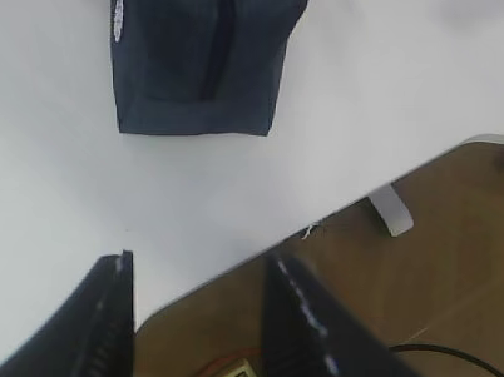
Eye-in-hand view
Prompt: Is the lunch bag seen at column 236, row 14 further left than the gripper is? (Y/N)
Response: N.

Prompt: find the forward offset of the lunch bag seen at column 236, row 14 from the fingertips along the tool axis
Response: That'd be 256 mm.

